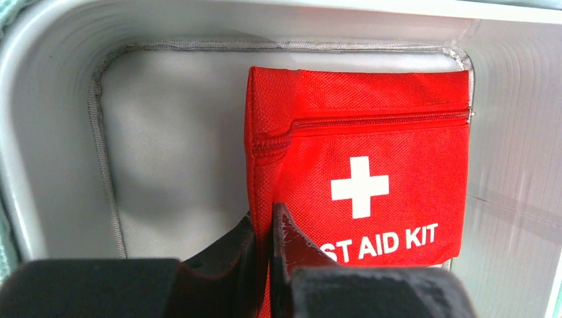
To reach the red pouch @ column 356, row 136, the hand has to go right.
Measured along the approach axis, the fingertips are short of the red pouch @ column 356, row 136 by 1.6 in.
